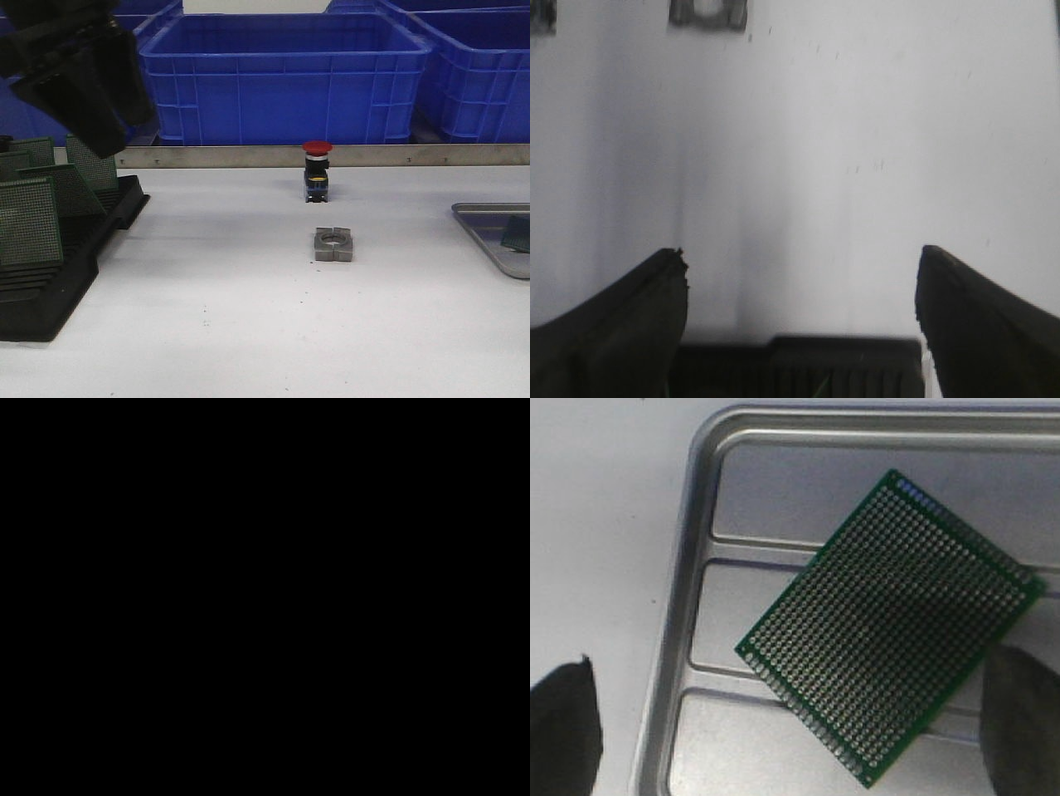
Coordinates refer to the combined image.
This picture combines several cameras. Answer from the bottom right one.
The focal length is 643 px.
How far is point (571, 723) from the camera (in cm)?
10.2
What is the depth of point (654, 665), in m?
0.221
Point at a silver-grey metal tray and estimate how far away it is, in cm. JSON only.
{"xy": [678, 661], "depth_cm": 22.1}
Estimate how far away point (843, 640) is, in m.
0.206
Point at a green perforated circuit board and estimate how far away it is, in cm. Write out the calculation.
Location: (892, 621)
Edges: (802, 719), (970, 526)
Apparent span = sqrt((970 - 802)**2 + (719 - 526)**2) = 256 px
Actual span ~ 8.1 cm
Depth = focal length * actual span / apparent span = 643 * 8.1 / 256 = 20.3 cm
